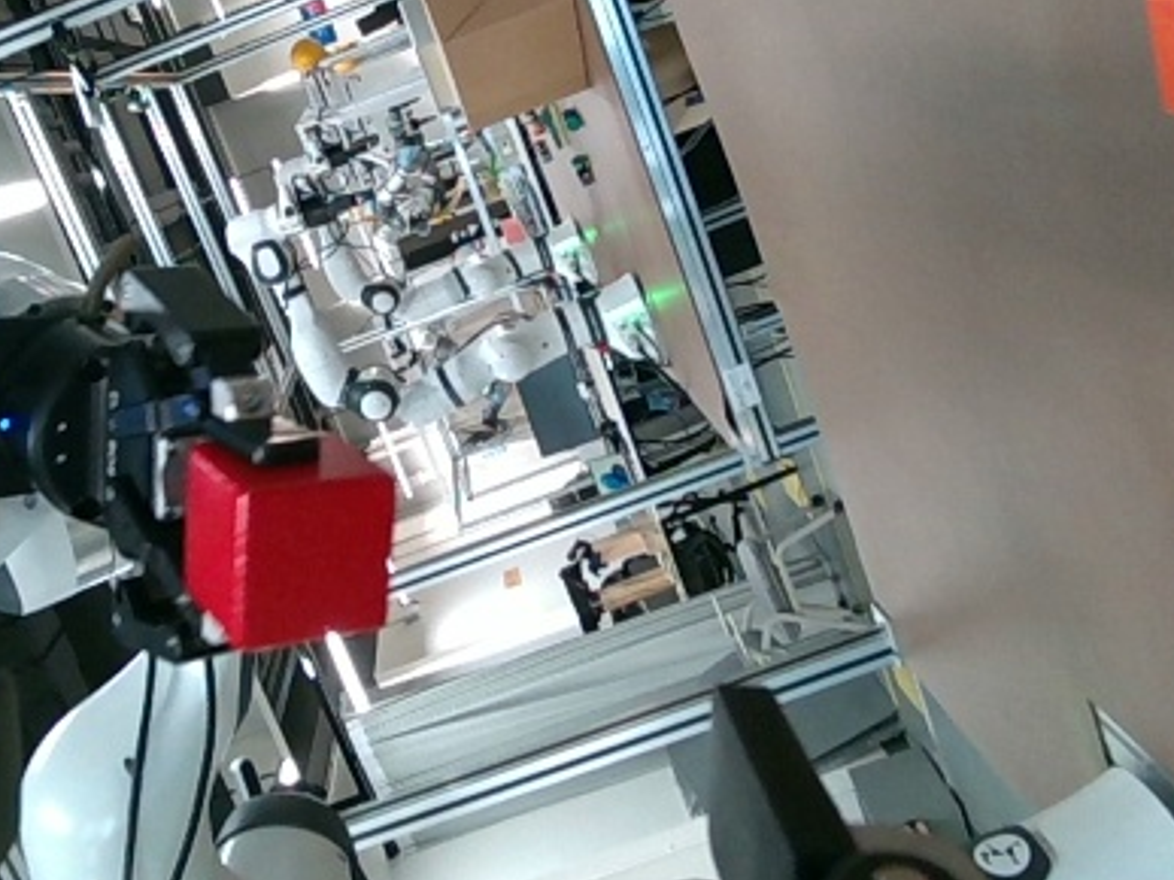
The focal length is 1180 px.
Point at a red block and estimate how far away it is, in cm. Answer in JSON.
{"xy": [283, 538], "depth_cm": 39.0}
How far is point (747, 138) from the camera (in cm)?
126.3
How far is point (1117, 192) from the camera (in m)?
0.58
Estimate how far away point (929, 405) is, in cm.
99.5
